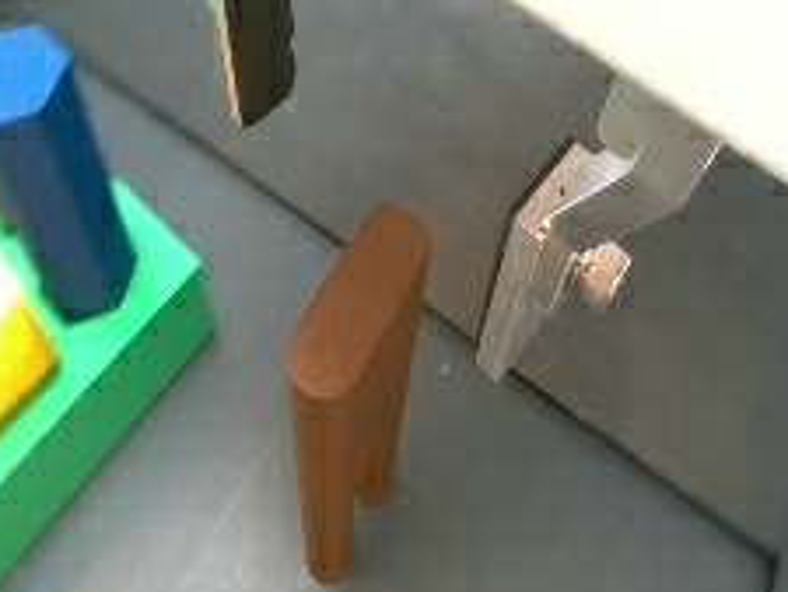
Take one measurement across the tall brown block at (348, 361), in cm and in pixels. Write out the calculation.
Actual span ≈ 15.0 cm
Opposite edges: (312, 574), (374, 208)
Apparent span = sqrt((374 - 312)^2 + (574 - 208)^2) = 371 px
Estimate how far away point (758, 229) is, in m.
0.272
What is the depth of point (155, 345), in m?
0.302
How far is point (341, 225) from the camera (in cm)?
36.8
